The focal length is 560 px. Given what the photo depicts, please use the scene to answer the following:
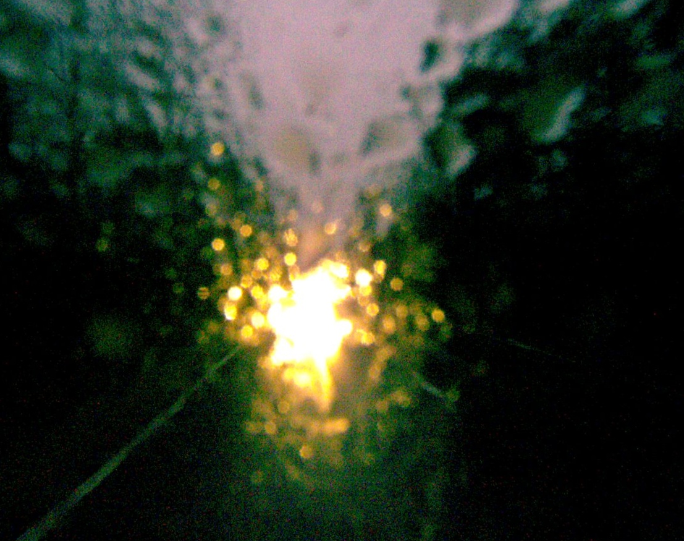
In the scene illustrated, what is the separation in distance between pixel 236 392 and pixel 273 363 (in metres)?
2.72

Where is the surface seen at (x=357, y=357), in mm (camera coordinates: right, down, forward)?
(330, 1839, 11904)

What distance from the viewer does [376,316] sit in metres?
25.0

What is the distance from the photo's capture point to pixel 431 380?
9.15 meters

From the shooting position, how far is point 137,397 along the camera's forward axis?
28.3 ft

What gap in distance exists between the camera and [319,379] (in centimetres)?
927

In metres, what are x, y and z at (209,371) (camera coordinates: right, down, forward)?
(-2.57, 1.95, 10.74)

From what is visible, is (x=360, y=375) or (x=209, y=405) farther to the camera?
(x=360, y=375)

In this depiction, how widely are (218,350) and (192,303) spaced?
25.9 meters

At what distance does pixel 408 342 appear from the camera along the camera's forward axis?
575 inches

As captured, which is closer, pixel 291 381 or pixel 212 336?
pixel 291 381

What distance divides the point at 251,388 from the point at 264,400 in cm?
90

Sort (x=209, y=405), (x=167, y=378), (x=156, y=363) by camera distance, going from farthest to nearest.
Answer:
(x=156, y=363) → (x=167, y=378) → (x=209, y=405)

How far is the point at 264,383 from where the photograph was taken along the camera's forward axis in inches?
354

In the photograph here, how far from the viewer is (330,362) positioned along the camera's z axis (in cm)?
1113

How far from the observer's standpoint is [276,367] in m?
10.8

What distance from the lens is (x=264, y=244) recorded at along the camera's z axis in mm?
76981

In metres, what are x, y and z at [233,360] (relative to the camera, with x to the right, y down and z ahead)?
(-2.31, 1.93, 11.90)

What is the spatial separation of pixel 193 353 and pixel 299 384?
5.93 m

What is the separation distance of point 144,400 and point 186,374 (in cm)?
218

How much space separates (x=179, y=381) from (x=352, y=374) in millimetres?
3064

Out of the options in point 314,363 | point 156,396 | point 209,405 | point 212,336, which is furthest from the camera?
point 212,336
